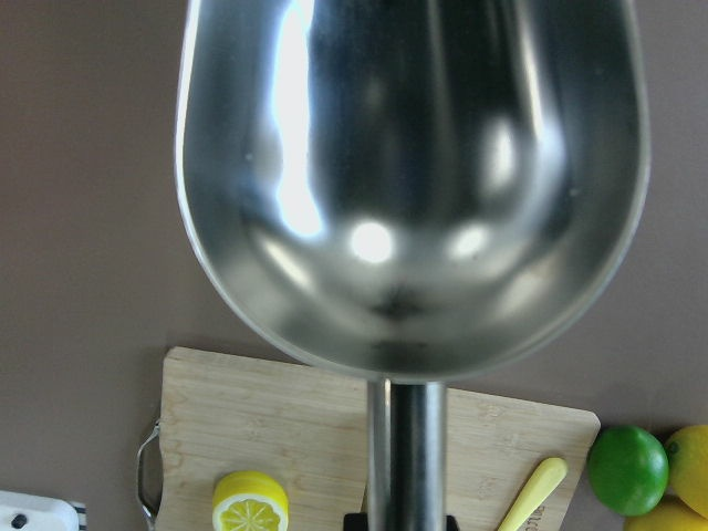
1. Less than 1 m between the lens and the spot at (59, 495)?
Yes
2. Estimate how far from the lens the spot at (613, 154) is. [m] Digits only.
0.107
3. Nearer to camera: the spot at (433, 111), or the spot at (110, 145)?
spot at (433, 111)
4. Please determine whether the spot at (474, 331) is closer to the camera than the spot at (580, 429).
Yes
